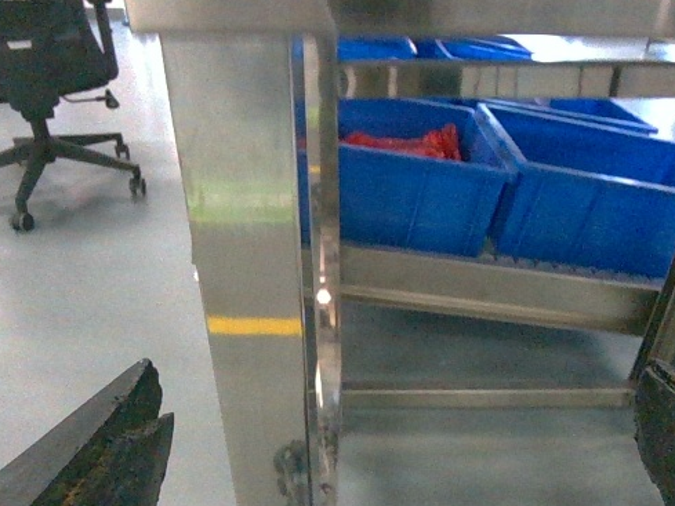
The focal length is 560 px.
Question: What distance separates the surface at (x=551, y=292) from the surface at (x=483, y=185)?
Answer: approximately 22.3 cm

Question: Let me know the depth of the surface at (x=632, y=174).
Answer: approximately 121.2 cm

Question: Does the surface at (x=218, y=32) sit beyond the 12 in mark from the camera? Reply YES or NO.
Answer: NO

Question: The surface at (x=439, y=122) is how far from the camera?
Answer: approximately 114.7 cm

